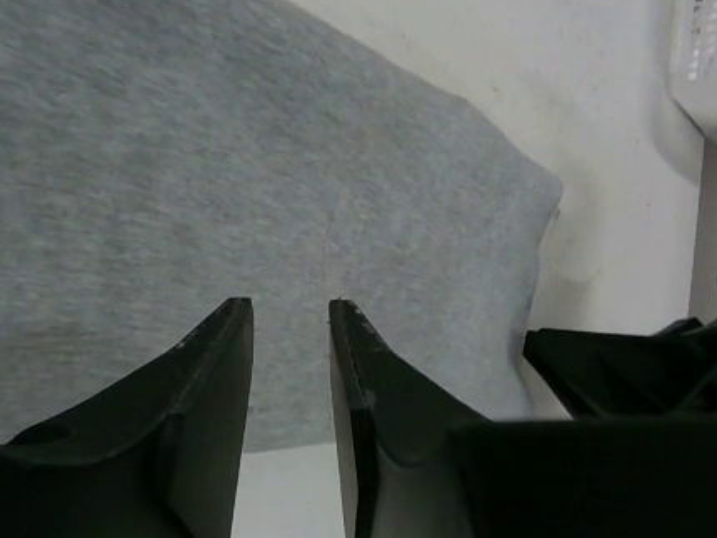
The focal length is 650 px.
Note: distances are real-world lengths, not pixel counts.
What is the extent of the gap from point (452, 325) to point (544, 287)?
0.116 m

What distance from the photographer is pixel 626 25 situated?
524 millimetres

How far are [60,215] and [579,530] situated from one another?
0.589 feet

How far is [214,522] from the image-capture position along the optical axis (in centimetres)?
10.5

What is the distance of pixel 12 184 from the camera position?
16.9 cm

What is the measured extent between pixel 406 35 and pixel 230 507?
239 mm

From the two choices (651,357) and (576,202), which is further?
(576,202)

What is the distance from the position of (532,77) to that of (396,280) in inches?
7.03

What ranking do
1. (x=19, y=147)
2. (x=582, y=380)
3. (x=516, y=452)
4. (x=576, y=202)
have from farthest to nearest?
(x=576, y=202) → (x=582, y=380) → (x=19, y=147) → (x=516, y=452)

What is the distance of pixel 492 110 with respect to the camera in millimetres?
369

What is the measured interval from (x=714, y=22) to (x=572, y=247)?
0.289 meters

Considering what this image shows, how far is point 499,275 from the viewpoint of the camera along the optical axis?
39.2 centimetres

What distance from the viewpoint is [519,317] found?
41.7cm

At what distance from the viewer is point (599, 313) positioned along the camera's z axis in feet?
1.729

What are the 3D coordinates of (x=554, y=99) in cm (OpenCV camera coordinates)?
(12.7, -11.1, 43.0)

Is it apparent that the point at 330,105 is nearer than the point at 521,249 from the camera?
Yes

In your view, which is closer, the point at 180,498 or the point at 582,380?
the point at 180,498

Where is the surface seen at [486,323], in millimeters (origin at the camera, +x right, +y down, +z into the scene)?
(73, 31, 384)

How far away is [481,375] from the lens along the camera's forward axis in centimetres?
38.5

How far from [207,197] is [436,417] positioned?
15.8 centimetres

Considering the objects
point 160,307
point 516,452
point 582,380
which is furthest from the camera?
point 582,380

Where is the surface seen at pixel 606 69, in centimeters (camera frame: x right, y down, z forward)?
(18.6, -15.1, 49.7)

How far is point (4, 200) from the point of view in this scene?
0.552ft
